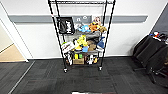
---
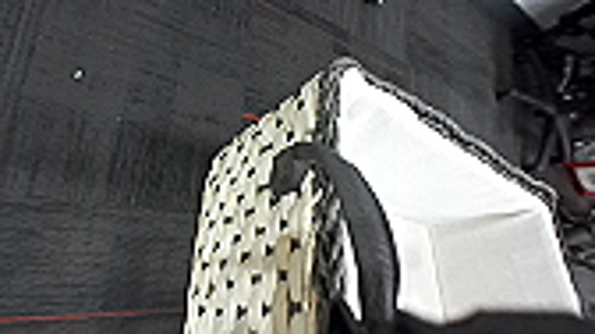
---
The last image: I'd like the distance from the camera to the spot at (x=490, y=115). 1.524 meters
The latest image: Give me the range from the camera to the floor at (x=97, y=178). 0.584 meters
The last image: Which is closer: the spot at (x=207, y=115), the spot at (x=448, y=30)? the spot at (x=207, y=115)
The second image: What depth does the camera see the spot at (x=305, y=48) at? 0.928 meters
